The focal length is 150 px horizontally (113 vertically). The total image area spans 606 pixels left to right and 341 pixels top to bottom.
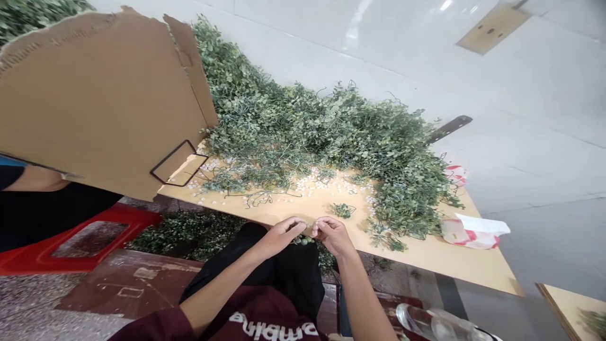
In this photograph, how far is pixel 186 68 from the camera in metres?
0.319

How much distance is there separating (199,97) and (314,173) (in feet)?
1.454

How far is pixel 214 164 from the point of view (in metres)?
0.482

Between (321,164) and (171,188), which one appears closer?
(171,188)

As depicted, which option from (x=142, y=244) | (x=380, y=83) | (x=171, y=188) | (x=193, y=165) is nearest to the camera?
(x=171, y=188)

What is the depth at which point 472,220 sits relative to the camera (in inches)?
19.08

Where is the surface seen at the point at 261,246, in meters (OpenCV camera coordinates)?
(-0.072, 0.206, 0.306)

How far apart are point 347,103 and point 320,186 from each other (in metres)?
0.395

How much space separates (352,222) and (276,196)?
267 mm

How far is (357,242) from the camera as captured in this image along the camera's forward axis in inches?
17.49

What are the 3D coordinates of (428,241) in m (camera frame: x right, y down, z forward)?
(0.426, 0.301, 0.481)

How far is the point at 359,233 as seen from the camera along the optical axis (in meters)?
0.458

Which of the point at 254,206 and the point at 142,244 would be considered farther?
the point at 142,244

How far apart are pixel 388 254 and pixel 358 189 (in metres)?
0.263

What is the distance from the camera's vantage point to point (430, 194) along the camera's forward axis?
559 mm

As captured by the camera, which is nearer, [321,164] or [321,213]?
[321,213]

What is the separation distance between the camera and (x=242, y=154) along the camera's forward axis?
0.506 metres

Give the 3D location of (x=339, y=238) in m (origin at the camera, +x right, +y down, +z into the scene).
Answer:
(0.101, 0.213, 0.354)

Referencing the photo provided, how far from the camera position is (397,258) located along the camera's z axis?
1.425ft

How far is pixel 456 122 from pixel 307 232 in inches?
29.61

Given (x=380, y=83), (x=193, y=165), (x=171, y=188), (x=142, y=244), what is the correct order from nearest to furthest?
(x=171, y=188) < (x=193, y=165) < (x=380, y=83) < (x=142, y=244)

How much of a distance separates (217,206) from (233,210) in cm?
4.5

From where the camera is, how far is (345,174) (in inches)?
23.22
